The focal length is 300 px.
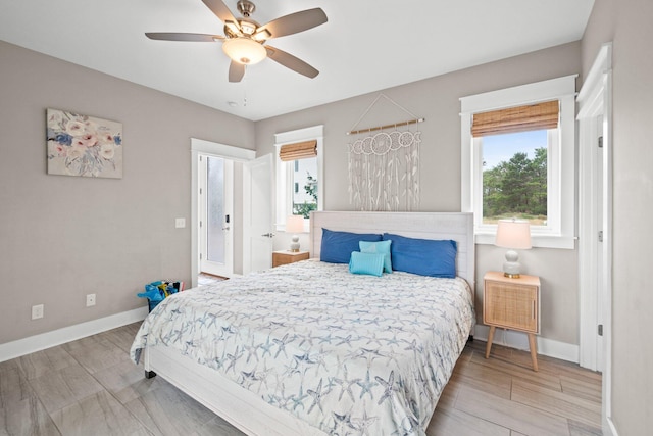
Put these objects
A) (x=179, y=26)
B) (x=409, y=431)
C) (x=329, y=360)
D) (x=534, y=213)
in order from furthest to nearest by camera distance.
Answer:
(x=534, y=213) > (x=179, y=26) > (x=329, y=360) > (x=409, y=431)

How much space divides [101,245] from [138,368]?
147 centimetres

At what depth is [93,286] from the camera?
3.09 meters

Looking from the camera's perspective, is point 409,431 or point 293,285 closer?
point 409,431

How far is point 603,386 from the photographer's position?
5.67ft

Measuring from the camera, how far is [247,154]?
185 inches

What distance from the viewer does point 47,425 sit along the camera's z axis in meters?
1.78

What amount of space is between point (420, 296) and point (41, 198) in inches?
137

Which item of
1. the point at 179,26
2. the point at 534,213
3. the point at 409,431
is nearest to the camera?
the point at 409,431

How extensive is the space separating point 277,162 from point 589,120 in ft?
11.9

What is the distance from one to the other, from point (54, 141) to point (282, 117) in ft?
8.78

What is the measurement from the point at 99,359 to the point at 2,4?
2.79 m

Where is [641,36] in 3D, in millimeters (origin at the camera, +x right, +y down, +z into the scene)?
(1377, -794, 1294)

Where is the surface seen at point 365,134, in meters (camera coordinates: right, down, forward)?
(0.49, -1.04, 3.68)

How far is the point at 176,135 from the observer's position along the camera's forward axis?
12.4 feet

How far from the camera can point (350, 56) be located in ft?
9.12

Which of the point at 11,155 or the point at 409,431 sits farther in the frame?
the point at 11,155

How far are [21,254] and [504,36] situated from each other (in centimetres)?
459

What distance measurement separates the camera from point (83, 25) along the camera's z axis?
2322mm

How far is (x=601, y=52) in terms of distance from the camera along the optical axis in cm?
174

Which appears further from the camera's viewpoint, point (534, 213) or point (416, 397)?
point (534, 213)

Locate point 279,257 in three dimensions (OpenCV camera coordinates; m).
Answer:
(-0.65, 0.54, 4.04)

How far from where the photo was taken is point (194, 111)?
398 cm
